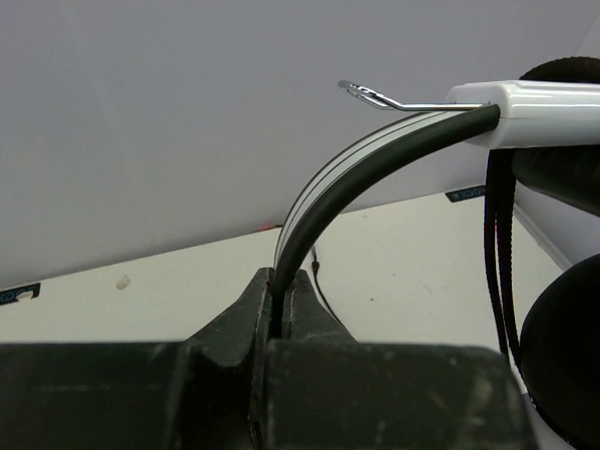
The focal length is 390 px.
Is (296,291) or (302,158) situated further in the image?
(302,158)

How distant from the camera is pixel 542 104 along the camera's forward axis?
104 mm

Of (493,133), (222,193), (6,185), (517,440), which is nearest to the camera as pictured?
(517,440)

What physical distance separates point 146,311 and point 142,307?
0.013 m

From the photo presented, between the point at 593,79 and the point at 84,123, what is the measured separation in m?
0.601

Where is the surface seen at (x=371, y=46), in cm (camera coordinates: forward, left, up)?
(60.1, -10.8, 27.1)

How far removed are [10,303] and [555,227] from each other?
1106 mm

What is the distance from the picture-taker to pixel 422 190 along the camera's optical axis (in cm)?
89.5

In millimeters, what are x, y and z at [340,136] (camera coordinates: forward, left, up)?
(712, -72, 158)

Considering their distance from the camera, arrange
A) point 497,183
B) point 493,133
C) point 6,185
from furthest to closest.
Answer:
point 6,185, point 497,183, point 493,133

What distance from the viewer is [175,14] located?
0.491 meters

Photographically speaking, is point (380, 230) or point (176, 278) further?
point (380, 230)

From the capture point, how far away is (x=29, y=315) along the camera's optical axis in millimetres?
699

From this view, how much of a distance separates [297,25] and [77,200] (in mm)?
448

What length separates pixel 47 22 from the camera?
459mm

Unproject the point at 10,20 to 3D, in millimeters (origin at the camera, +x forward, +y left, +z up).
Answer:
(447, 328, 232)

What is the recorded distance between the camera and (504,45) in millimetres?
670

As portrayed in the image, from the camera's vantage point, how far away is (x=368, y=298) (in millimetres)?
725

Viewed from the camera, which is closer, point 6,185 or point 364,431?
point 364,431

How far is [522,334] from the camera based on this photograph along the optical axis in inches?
7.15

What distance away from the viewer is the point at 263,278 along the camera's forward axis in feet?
0.422

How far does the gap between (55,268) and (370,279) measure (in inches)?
23.72

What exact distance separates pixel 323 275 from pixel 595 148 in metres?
0.655
